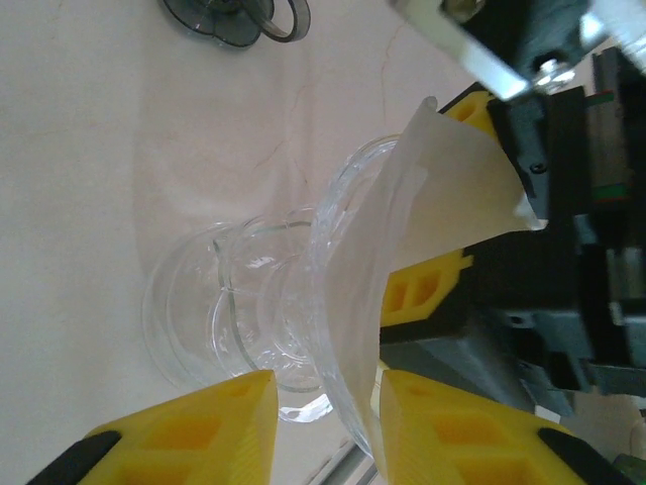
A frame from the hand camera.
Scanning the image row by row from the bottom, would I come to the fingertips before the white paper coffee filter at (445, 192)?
Yes.

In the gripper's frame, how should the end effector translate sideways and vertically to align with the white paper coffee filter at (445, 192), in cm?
Right 3.8 centimetres and up 3.0 centimetres.

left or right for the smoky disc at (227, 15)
Left.

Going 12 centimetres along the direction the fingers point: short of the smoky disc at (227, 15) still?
Yes.

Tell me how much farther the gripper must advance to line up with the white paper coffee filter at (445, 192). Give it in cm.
Approximately 5.7 centimetres.

